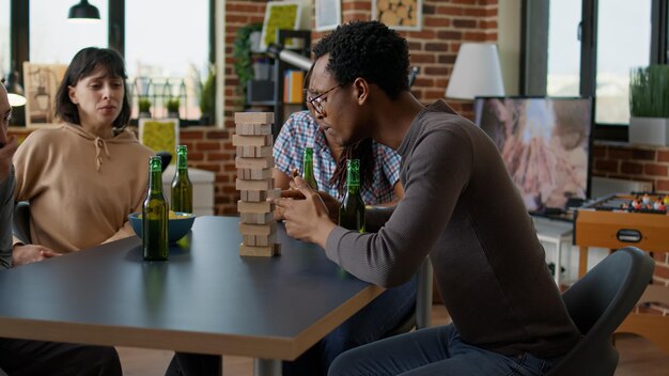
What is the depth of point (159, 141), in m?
6.133
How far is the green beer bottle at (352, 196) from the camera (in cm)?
219.1
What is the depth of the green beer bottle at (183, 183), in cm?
251.6
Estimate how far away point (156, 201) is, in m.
2.121
